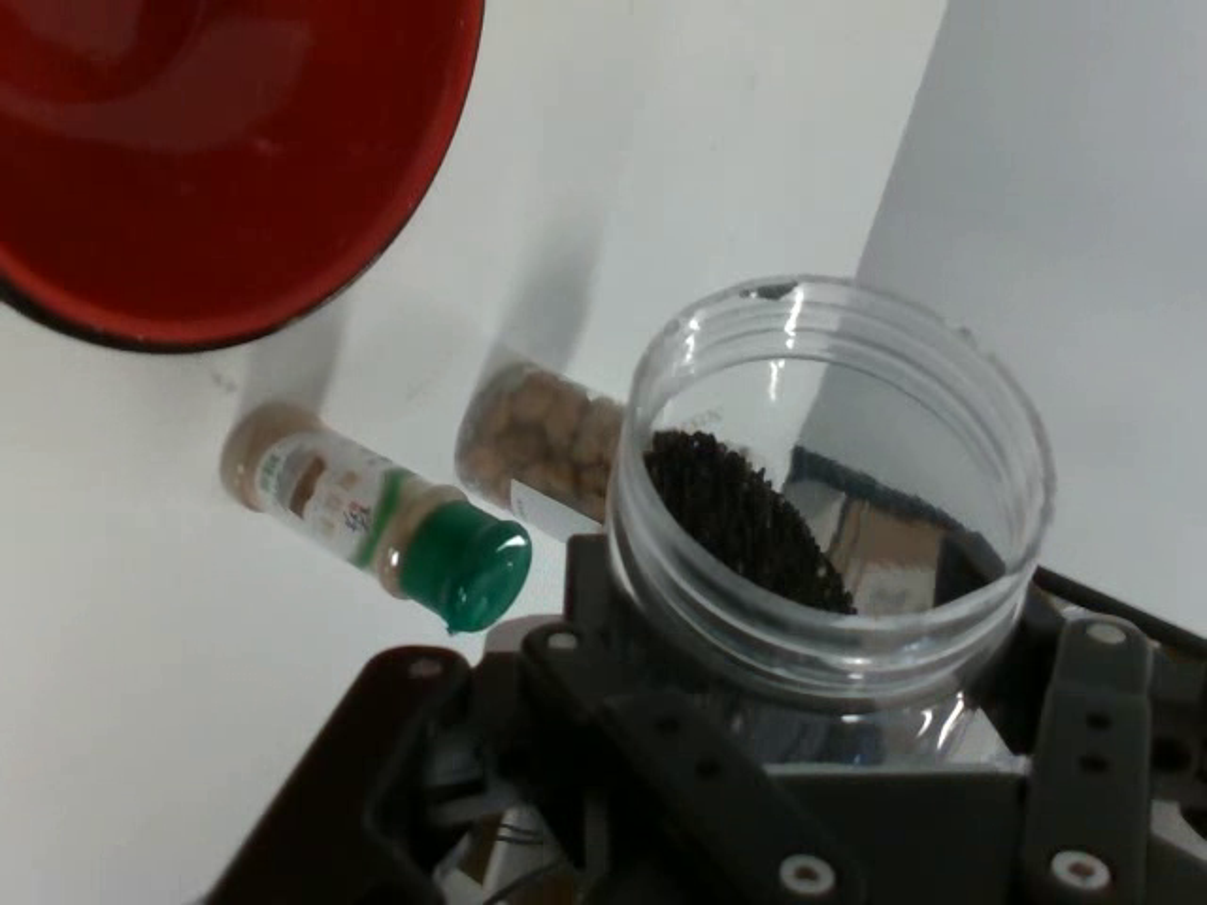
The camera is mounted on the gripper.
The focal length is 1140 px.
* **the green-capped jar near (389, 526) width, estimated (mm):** 33
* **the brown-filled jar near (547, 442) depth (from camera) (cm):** 46.1
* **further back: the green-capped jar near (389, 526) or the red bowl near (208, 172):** green-capped jar
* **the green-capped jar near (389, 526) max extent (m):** 0.107
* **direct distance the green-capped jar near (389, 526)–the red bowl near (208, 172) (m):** 0.111
